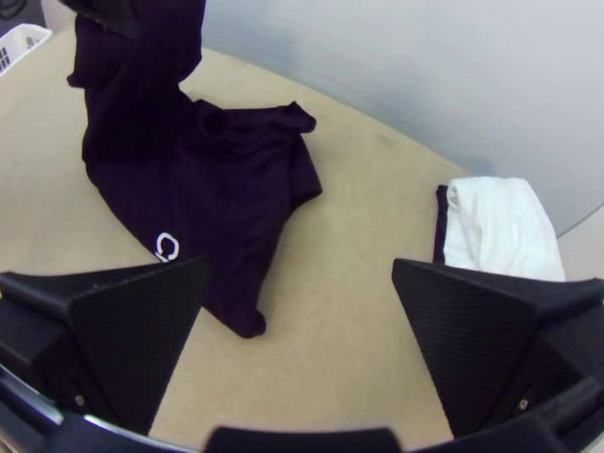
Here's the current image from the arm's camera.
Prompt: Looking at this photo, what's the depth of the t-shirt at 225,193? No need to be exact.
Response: ~29cm.

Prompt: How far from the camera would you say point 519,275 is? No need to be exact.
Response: ~26cm.

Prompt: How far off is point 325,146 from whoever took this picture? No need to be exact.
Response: ~41cm.

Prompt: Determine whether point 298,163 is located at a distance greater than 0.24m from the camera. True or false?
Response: True.

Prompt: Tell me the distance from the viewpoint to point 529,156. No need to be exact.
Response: ~47cm.

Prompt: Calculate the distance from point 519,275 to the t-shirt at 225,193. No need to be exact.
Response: ~34cm.

